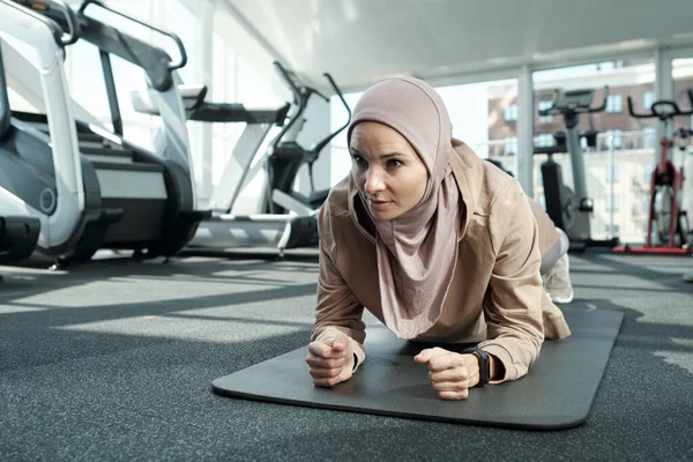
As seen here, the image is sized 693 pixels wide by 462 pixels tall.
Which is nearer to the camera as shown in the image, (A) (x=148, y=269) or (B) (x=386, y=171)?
(B) (x=386, y=171)

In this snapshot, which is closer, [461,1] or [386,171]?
[386,171]

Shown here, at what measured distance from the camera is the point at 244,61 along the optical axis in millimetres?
8727

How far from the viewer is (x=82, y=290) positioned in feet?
10.2

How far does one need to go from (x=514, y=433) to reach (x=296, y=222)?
396cm

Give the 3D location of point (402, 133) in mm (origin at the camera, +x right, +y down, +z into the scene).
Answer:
(92, -160, 1073)

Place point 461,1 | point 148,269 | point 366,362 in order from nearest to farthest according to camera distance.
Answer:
point 366,362 < point 148,269 < point 461,1

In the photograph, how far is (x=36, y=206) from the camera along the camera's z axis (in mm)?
3758

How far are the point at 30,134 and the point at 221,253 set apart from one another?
7.32ft

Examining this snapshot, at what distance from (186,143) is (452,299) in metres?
3.53

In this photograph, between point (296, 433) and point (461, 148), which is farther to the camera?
point (461, 148)

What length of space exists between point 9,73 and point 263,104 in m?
2.54

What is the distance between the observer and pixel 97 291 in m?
3.05

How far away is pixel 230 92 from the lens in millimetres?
8594

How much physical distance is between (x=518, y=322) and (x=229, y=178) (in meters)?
4.39

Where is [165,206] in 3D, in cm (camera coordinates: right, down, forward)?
(-124, -17, 448)

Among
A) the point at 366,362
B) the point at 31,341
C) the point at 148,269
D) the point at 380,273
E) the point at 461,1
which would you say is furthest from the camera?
the point at 461,1

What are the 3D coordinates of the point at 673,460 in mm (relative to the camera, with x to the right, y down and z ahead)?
(450, 315, 897)

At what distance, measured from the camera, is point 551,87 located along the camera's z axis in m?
7.86

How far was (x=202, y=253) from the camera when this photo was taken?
19.0 ft

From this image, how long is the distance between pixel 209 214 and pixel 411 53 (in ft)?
14.3

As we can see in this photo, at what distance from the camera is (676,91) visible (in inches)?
285

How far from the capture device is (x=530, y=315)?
130cm
